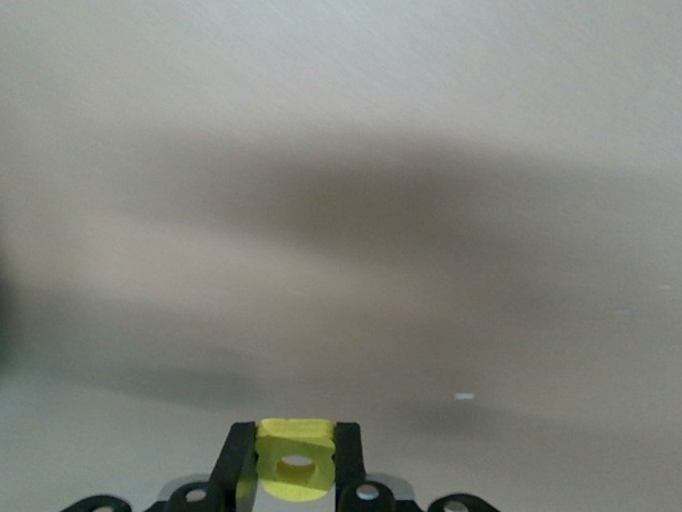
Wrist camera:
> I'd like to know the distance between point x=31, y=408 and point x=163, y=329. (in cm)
7.0
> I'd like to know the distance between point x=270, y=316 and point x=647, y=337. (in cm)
13.6
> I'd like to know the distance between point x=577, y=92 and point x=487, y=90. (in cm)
2.7
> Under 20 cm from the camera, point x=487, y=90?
Yes
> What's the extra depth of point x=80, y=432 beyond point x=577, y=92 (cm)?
4.8
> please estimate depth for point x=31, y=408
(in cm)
20.7
